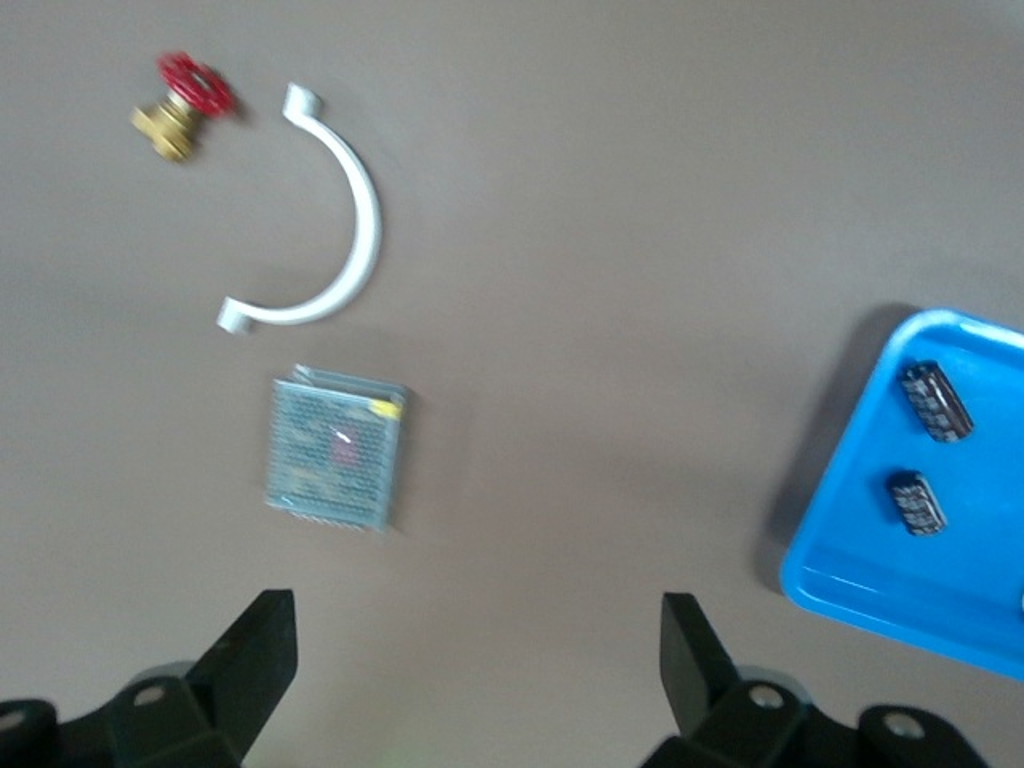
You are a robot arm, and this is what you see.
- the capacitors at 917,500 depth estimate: 0.490 metres.
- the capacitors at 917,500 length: 0.056 metres.
